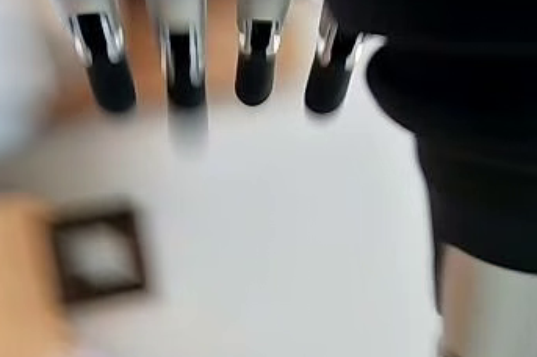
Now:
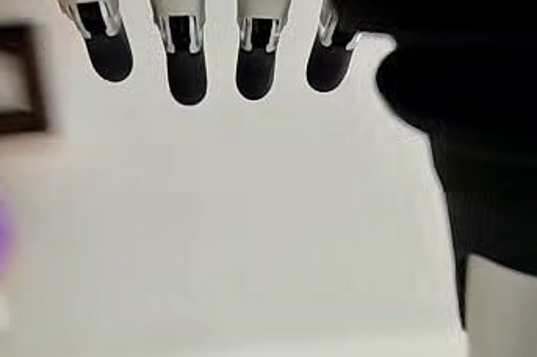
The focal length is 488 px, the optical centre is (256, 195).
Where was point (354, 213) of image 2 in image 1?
hidden
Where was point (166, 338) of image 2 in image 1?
out of view
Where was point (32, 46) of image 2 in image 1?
[133, 215]
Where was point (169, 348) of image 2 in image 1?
out of view
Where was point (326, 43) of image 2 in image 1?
on the gripper
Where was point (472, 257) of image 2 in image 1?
on the gripper
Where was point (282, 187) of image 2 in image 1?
[380, 322]
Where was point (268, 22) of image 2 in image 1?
on the gripper
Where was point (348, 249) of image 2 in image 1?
out of view
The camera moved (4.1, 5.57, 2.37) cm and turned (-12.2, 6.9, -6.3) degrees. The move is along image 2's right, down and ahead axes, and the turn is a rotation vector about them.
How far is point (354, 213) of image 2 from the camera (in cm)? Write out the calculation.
Match in image 1: hidden, so can't triangulate
Depth by eye ≈ 76.7 cm
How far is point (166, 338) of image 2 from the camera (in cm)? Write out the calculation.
Match in image 1: out of view, so can't triangulate
Depth by eye ≈ 83.4 cm
